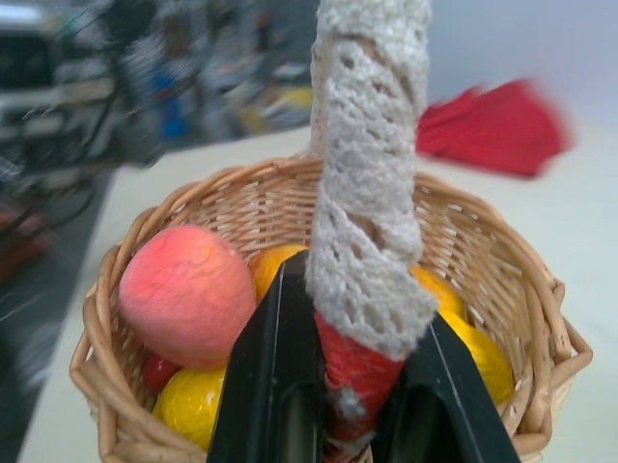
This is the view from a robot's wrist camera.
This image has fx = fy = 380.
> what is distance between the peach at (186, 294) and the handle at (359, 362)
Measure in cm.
Best guess: 11.4 cm.
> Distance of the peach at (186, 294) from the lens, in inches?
It's 6.1 in away.
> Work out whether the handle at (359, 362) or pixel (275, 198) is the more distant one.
Pixel (275, 198), by depth.
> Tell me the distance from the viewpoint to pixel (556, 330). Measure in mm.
I'd estimate 147 mm.
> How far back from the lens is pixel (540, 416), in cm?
Looks like 11.4 cm.
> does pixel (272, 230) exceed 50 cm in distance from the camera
no
